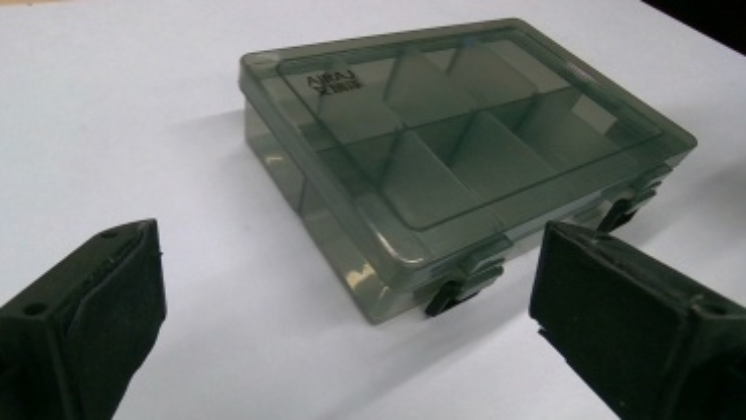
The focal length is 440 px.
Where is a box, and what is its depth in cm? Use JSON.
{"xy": [444, 136], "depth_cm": 21.4}
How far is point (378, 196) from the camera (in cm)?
16.3
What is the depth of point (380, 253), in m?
0.151
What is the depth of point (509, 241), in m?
0.168
